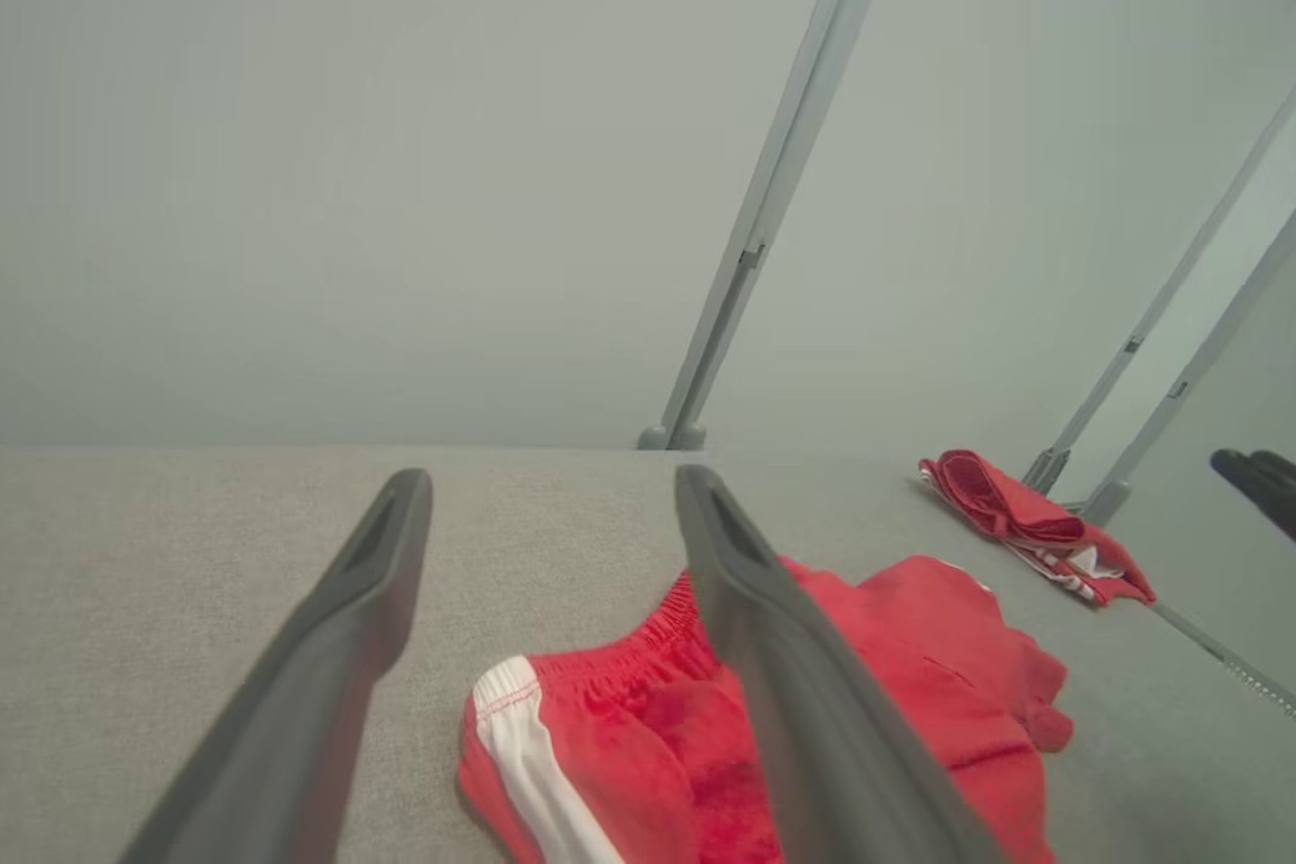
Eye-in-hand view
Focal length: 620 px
Q: What is the length of the garment at pixel x=1078, y=556 at its widest or tallest, whichever is longer?
A: 219 millimetres
Q: Determine whether the garment at pixel x=1078, y=556 is narrower than 21 millimetres.
A: No
